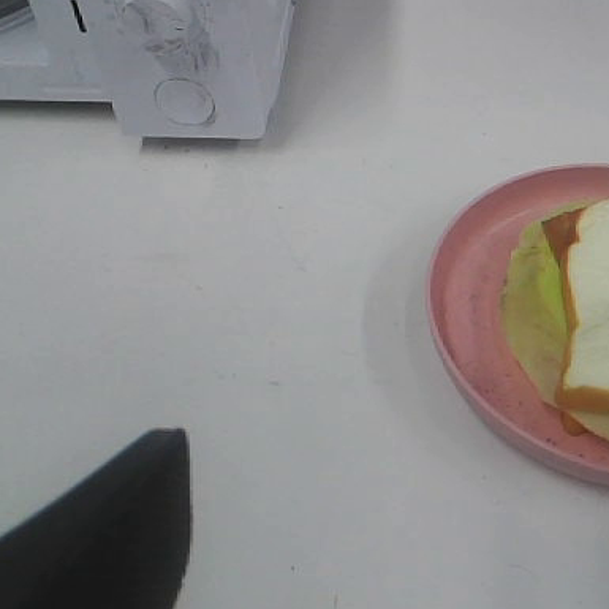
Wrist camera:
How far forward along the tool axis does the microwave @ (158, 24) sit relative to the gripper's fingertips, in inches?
14.2 inches.
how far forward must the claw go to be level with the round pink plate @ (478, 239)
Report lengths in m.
0.343 meters more.
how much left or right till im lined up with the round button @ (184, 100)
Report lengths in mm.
It's 138 millimeters left.
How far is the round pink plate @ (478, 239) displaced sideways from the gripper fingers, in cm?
About 4.3 centimeters right.
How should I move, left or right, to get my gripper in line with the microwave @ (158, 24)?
Confirmed: left.
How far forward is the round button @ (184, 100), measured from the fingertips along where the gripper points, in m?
Around 0.406 meters forward.
